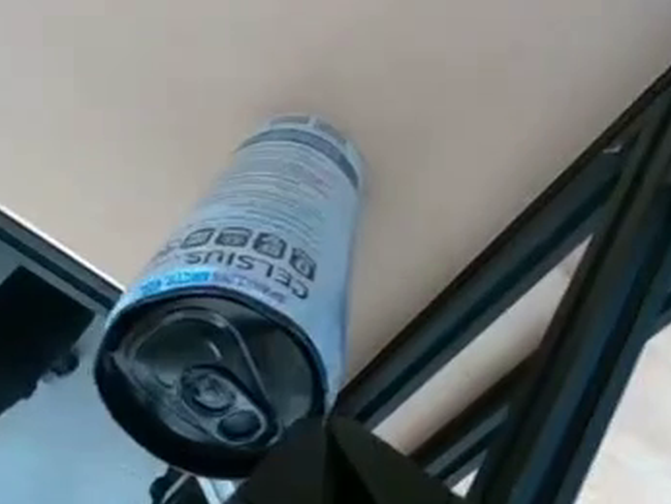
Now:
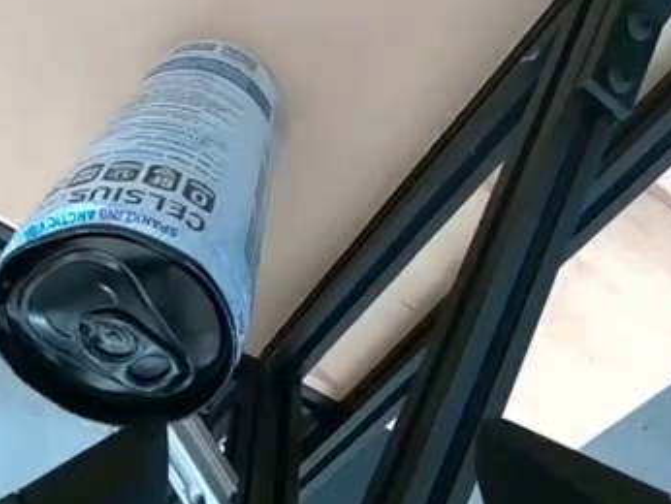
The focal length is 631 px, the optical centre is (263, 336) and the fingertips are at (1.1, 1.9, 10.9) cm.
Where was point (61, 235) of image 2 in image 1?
[176, 293]
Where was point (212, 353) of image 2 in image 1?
[299, 414]
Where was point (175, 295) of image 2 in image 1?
[274, 357]
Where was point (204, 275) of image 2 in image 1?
[307, 340]
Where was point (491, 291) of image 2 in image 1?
[574, 370]
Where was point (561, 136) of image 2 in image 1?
[645, 230]
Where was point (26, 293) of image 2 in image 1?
[135, 344]
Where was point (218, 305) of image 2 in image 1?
[315, 369]
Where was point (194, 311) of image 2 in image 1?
[290, 373]
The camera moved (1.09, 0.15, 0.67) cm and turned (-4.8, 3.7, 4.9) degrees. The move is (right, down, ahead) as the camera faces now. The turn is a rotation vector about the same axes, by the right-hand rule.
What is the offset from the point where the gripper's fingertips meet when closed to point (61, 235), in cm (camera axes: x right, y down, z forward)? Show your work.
Same point in image 1: (176, 293)
Lens distortion: small
Corrected for the turn = (176, 293) rotated by (4.8, -3.7, -4.9) degrees = (127, 248)
Shift in x = 127 − 61 = 66 px
Pixels from centre = 127 − 263 = -136 px
Depth = (focal length × move right − pixels from centre × move ahead) ÷ shift = (631 × 1.09 − (-136) × 0.67) ÷ 66 = (687.79 − (-91.12)) ÷ 66 = 778.91 ÷ 66 = 11.8 cm
Right of the camera = (x − centre x) × depth ÷ focal length = (61 − 263) × 11.8 ÷ 631 = -3.8 cm
Down from the camera = (y − centre y) × depth ÷ focal length = (235 − 336) × 11.8 ÷ 631 = -1.9 cm
From the fingertips = (right, down, depth) − fingertips = (-3.8, -1.9, 11.8) − (1.1, 1.9, 10.9) = (-4.9, -3.8, 0.9) cm
Between the fingers? no
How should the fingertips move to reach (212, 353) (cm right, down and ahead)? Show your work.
Same point in image 1: (299, 414)
Lens distortion: small
Corrected for the turn = (299, 414) rotated by (4.8, -3.7, -4.9) degrees = (262, 359)
Shift in x = 262 − 212 = 50 px
Pixels from centre = 262 − 263 = -1 px
Depth = (focal length × move right − pixels from centre × move ahead) ÷ shift = (631 × 1.09 − (-1) × 0.67) ÷ 50 = (687.79 − (-0.67)) ÷ 50 = 688.46 ÷ 50 = 13.8 cm
Right of the camera = (x − centre x) × depth ÷ focal length = (212 − 263) × 13.8 ÷ 631 = -1.1 cm
Down from the camera = (y − centre y) × depth ÷ focal length = (353 − 336) × 13.8 ÷ 631 = 0.4 cm
From the fingertips = (right, down, depth) − fingertips = (-1.1, 0.4, 13.8) − (1.1, 1.9, 10.9) = (-2.2, -1.5, 2.9) cm
Between the fingers? no
